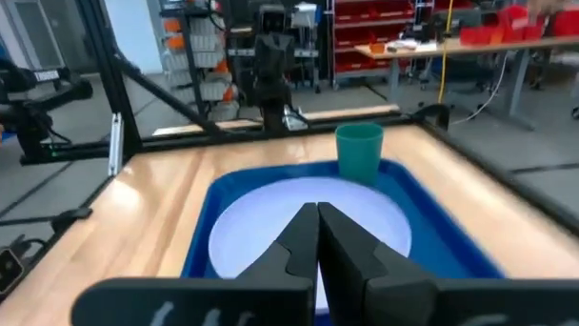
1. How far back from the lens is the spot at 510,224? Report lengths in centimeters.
40.7 cm
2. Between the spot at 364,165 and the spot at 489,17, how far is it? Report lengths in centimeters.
308.5 cm
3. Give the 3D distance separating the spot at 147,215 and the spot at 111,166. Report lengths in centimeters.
22.3 cm
